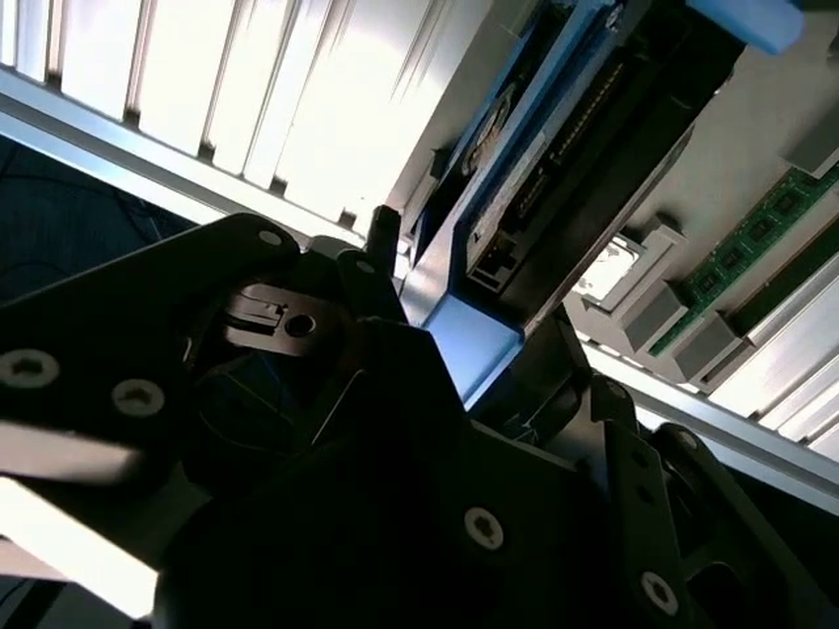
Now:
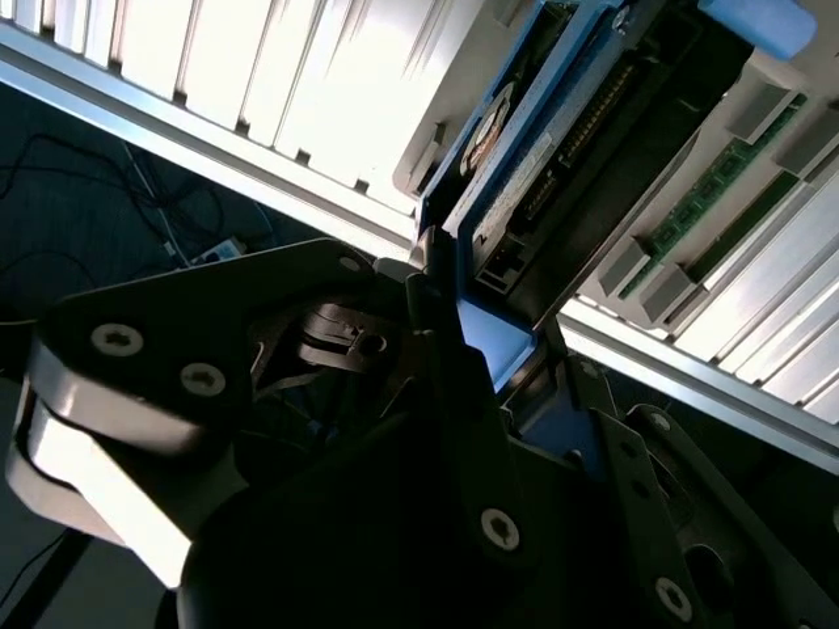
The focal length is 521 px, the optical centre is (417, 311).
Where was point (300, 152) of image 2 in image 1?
[275, 180]
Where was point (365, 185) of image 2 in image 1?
[351, 218]
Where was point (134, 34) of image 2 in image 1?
[76, 44]
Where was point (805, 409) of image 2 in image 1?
out of view
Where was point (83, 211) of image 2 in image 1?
[72, 220]
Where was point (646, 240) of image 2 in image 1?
[682, 285]
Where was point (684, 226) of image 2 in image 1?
[731, 273]
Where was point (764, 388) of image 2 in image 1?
[811, 446]
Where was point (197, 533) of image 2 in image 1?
on the gripper
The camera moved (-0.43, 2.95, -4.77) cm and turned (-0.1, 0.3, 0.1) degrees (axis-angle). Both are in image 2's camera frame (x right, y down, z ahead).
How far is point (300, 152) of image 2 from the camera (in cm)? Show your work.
In image 1: (275, 180)
Lens distortion: small
Without the rotation = (275, 180) rotated by (0.1, -0.3, -0.1) degrees = (272, 179)
Parallax in x = 272 - 300 = -28 px
Pixels from centre = 272 - 417 = -145 px
Depth = (focal length * move right - pixels from centre * move ahead) / parallax = (521 * (-0.43) - (-145) * (-4.77)) / (-28) = (-224.03 - 691.65) / (-28) = -915.68 / (-28) = 32.7 cm
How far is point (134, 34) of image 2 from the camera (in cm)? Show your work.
In image 1: (76, 44)
Lens distortion: small
Without the rotation = (76, 44) rotated by (0.1, -0.3, -0.1) degrees = (71, 43)
Parallax in x = 71 - 134 = -63 px
Pixels from centre = 71 - 417 = -346 px
Depth = (focal length * move right - pixels from centre * move ahead) / parallax = (521 * (-0.43) - (-346) * (-4.77)) / (-63) = (-224.03 - 1650.42) / (-63) = -1874.45 / (-63) = 29.8 cm
